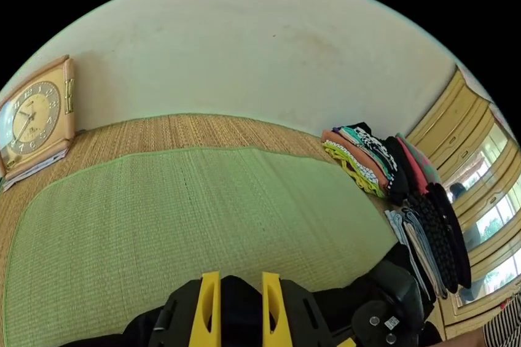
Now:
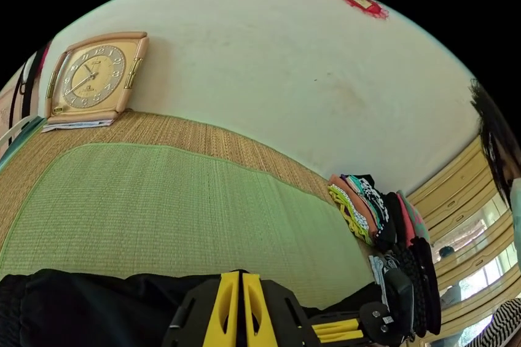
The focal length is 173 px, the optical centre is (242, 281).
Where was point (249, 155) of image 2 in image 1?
[225, 132]
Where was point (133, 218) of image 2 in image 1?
[110, 256]
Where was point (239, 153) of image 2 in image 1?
[212, 134]
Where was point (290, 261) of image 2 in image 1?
[304, 247]
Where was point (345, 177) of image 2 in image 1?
[338, 130]
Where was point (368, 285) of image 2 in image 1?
[392, 249]
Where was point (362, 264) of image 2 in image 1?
[381, 222]
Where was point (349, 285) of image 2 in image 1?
[373, 254]
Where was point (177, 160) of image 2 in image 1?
[142, 167]
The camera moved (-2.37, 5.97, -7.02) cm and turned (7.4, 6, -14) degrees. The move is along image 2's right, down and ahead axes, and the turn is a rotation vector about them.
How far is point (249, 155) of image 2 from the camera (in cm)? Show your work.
In image 1: (225, 132)
Lens distortion: too large to triangulate
Estimated depth ≈ 64.4 cm
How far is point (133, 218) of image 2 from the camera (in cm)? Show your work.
In image 1: (110, 256)
Lens distortion: too large to triangulate
Estimated depth ≈ 32.1 cm
